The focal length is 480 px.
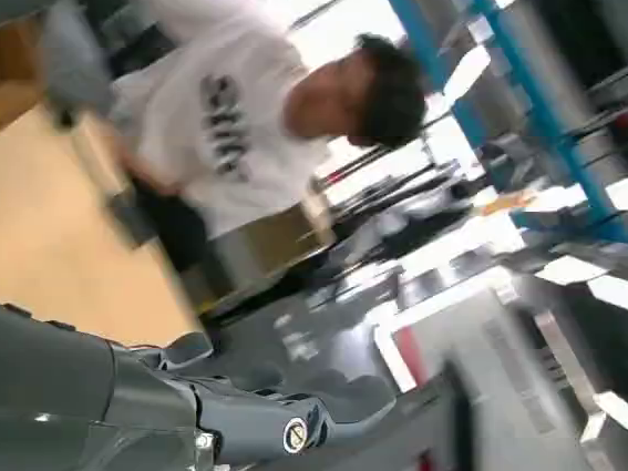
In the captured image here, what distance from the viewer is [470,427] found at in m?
1.236

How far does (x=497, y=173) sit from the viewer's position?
6.836 ft

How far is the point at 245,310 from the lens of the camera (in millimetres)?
2188

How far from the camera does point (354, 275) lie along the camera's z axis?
6.722 feet

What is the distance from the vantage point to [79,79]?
2.057 ft

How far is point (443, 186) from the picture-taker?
188.5 centimetres

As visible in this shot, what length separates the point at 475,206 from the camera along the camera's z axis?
196.8 cm

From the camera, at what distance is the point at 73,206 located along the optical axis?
0.522 metres

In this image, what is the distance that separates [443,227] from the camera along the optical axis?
1.991m

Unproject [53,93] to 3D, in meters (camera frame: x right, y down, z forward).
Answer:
(-0.323, -0.176, 0.566)

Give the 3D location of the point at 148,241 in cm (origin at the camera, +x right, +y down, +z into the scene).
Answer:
(-21.7, 0.7, 61.1)
